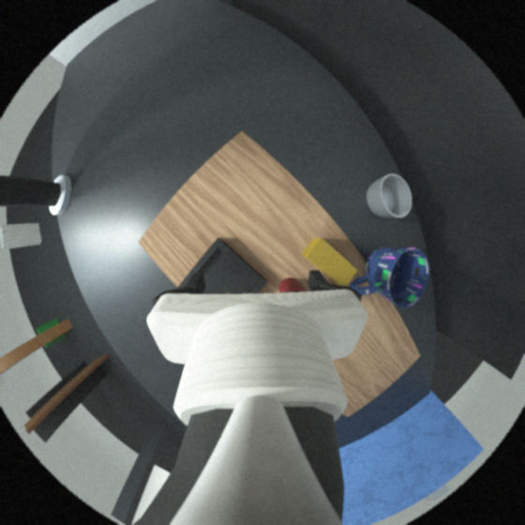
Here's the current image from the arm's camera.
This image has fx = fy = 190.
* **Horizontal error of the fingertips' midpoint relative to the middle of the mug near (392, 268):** 7.7 inches
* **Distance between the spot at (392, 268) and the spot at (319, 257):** 3.7 inches
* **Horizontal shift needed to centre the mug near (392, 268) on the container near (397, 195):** 4.3 inches
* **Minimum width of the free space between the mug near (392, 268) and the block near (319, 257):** 0.2 inches
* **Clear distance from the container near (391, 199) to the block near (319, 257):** 3.5 inches
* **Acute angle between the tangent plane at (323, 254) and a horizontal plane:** 0 degrees
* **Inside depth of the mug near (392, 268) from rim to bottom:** 2.6 inches
